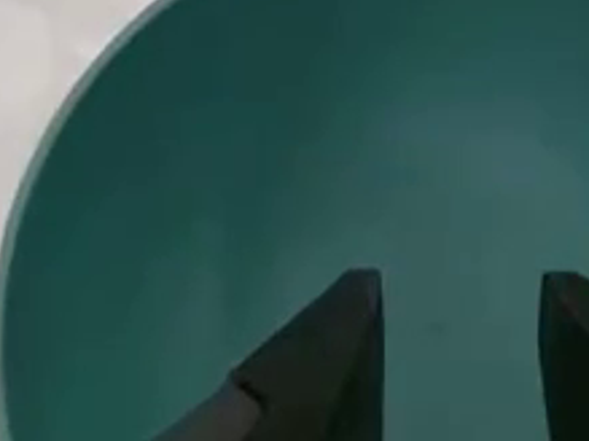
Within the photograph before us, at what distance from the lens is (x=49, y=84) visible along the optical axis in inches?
13.09

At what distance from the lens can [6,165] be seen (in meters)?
0.326

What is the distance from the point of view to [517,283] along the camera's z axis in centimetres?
22.0

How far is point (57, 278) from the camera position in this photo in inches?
7.44

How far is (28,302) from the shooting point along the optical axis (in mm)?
181

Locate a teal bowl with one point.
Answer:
(391, 184)

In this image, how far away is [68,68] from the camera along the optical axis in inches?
13.08

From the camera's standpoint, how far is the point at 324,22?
195 millimetres
